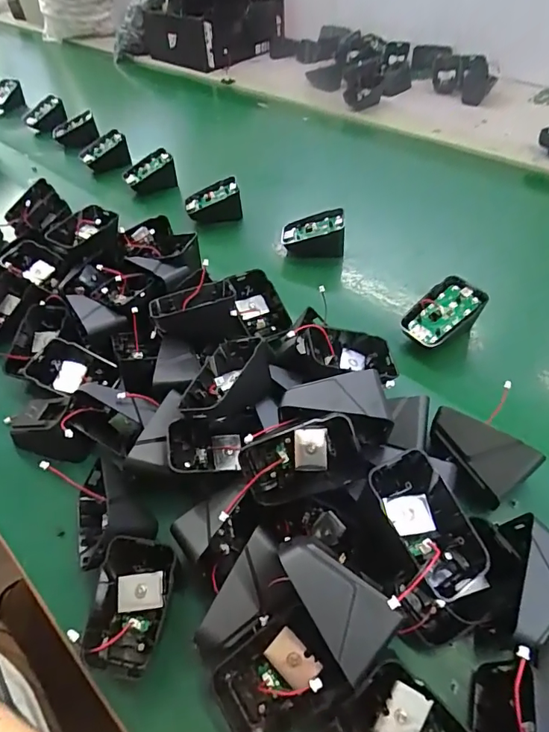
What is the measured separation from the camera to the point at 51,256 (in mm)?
497

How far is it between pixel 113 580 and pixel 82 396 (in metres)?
0.124

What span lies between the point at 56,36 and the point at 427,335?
1.522 metres

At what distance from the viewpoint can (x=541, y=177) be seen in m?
0.636

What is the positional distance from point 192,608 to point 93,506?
100mm

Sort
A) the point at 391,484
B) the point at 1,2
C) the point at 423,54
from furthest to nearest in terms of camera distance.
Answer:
the point at 1,2
the point at 423,54
the point at 391,484

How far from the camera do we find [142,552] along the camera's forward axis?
273mm

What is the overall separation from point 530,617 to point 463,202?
2.091 ft

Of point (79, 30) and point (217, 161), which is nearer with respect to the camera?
point (217, 161)

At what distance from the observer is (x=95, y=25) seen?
1237mm

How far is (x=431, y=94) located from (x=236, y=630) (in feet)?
2.889

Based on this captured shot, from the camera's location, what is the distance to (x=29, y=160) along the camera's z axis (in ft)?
2.456

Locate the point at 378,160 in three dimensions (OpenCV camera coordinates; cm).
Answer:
(16.6, -32.8, 73.7)

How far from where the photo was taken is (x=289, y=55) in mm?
1043

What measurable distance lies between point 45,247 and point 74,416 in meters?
0.238

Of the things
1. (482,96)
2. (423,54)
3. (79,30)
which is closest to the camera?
(482,96)

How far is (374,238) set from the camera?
83.2 cm

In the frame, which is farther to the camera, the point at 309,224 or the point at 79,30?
the point at 79,30

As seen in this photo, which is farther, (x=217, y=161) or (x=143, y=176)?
(x=217, y=161)

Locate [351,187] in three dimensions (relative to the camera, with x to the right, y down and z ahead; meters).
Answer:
(0.127, -0.294, 0.762)

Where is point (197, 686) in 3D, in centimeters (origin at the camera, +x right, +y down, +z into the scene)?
(-4.3, 17.9, 25.8)

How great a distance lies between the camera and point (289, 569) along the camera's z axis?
0.228 m

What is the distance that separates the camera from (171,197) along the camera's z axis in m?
0.637
